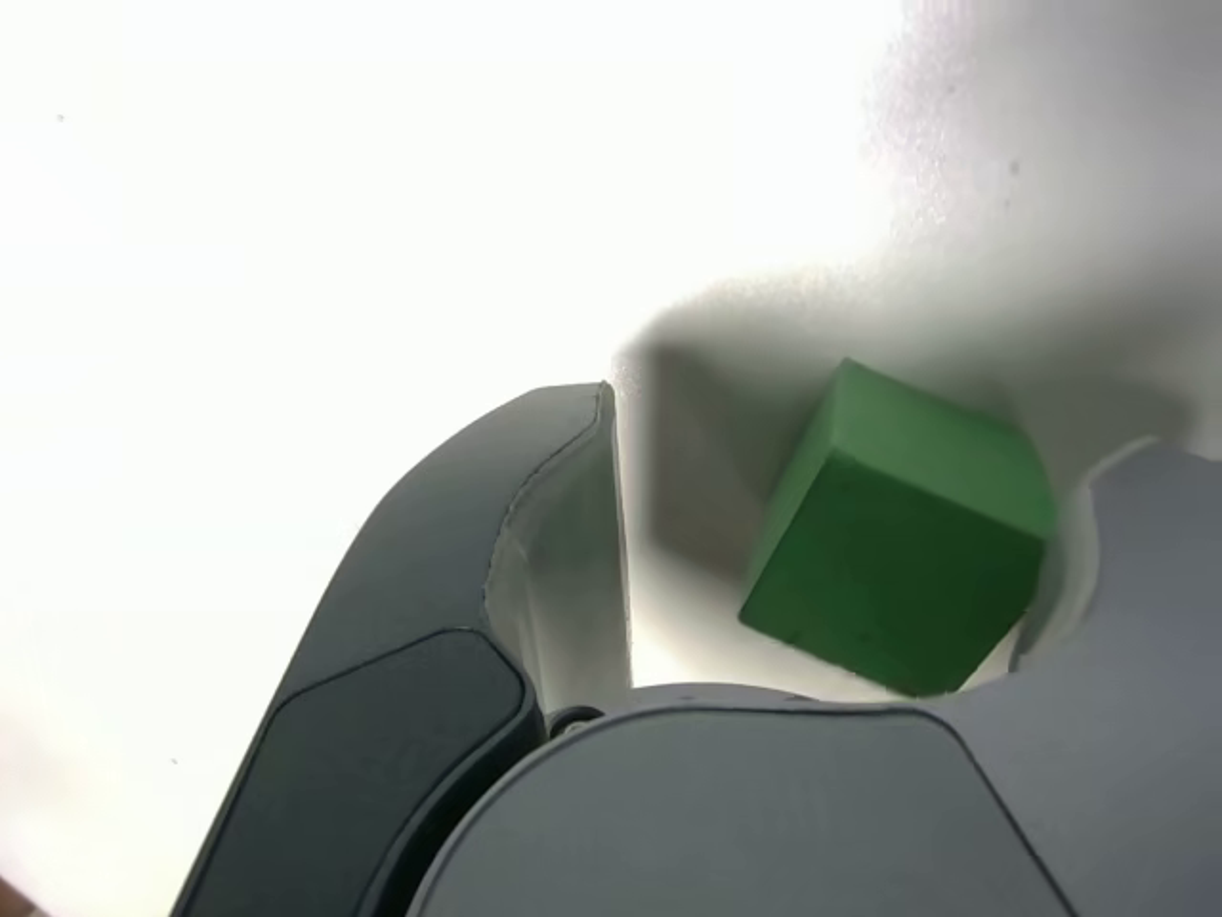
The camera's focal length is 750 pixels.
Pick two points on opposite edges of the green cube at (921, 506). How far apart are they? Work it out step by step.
True span ≈ 5.4 cm
Endpoints: (849, 670), (964, 410)
Span in pixels = √((964 − 849)² + (670 − 410)²) = 284 px
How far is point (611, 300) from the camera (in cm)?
15.8
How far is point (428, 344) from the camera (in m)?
0.177
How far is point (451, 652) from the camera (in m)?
0.072
